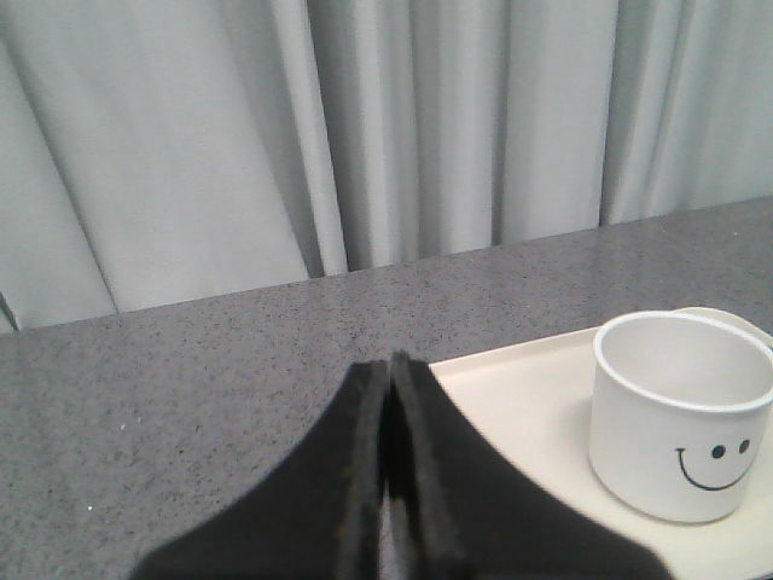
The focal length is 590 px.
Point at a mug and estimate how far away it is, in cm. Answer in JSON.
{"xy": [683, 387], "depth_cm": 37.9}
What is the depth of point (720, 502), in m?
0.318
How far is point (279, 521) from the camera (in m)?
0.065
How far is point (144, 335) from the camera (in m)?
0.548
